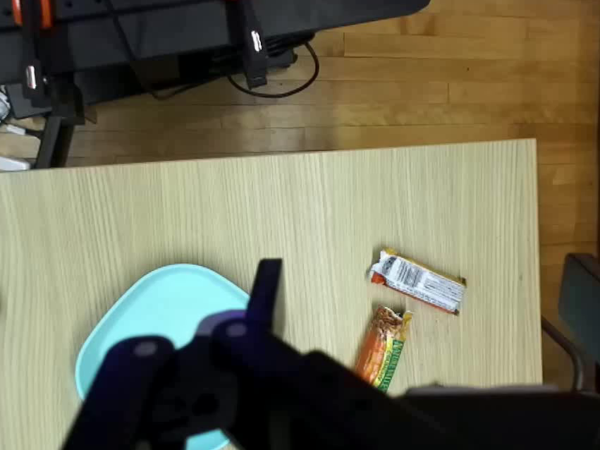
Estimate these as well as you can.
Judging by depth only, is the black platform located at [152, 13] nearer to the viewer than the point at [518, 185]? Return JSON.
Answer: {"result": true}
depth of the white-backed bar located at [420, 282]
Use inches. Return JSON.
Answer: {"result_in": 23.2}
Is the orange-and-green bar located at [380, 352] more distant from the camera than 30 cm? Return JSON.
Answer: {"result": true}
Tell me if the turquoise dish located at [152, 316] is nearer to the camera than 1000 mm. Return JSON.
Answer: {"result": true}
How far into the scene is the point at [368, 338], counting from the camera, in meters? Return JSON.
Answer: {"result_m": 0.603}
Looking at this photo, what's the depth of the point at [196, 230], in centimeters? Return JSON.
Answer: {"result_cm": 55.5}
